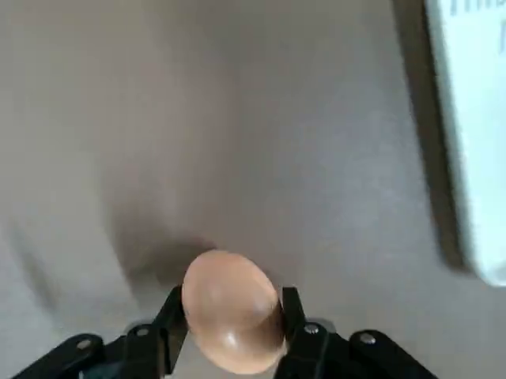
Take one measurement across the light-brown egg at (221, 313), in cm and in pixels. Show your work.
Actual size ≈ 4.1 cm
Edge pixels: (185, 320), (279, 303)
Size in pixels = sqrt((279 - 185)^2 + (320 - 303)^2) = 96 px
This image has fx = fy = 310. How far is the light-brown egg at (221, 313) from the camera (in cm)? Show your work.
Depth = focal length * actual size / size in pixels = 310 * 4.1 / 96 = 13.2 cm
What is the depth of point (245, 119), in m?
0.155
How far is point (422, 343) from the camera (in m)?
0.208
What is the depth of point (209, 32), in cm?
14.6
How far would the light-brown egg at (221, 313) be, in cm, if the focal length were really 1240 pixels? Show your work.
Depth = focal length * actual size / size in pixels = 1240 * 4.1 / 96 = 53.0 cm
